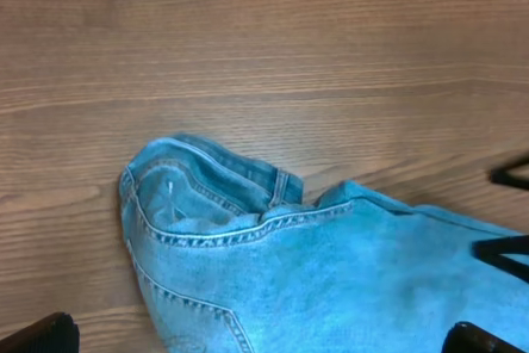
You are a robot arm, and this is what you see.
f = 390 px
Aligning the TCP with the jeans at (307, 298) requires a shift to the right.
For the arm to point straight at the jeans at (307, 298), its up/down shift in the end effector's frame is 19.7 centimetres down.
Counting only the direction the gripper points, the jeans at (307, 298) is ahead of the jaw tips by 24.2 centimetres.
